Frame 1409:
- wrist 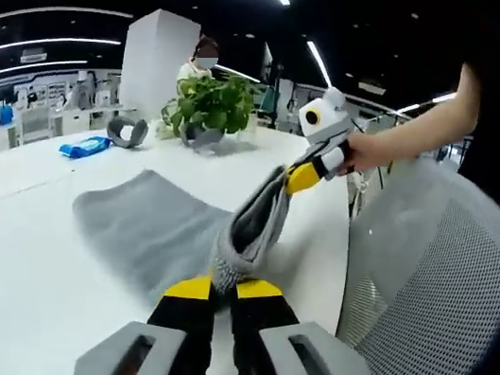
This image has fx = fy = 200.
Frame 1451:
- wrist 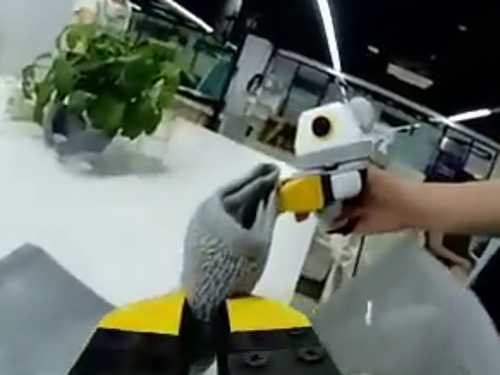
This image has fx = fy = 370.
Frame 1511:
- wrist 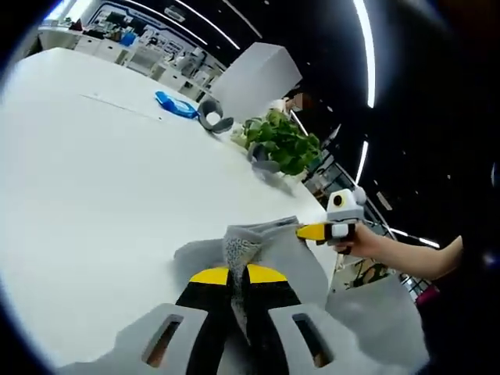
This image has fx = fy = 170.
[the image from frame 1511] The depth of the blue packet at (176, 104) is 499 millimeters.
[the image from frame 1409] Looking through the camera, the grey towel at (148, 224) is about 255 millimeters away.
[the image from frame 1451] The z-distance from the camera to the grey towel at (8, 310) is 261 millimeters.
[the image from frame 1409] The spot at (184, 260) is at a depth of 213 millimeters.
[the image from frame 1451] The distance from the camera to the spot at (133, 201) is 639 millimeters.
